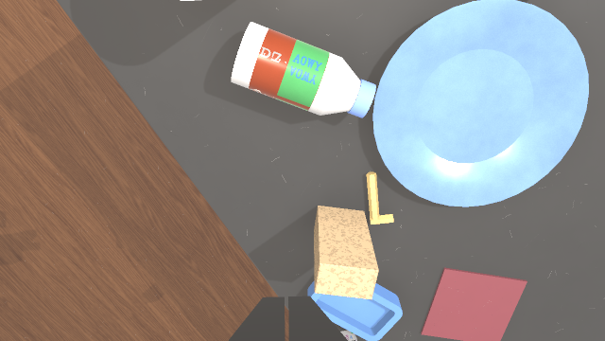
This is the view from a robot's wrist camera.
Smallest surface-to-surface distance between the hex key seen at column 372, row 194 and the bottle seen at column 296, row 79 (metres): 0.065
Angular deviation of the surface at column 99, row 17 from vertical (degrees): 90
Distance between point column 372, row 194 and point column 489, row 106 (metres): 0.131
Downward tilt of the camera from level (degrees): 67
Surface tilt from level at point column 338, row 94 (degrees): 29
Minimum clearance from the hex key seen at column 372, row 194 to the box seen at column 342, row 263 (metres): 0.005
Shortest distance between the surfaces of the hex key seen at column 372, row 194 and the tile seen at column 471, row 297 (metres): 0.082
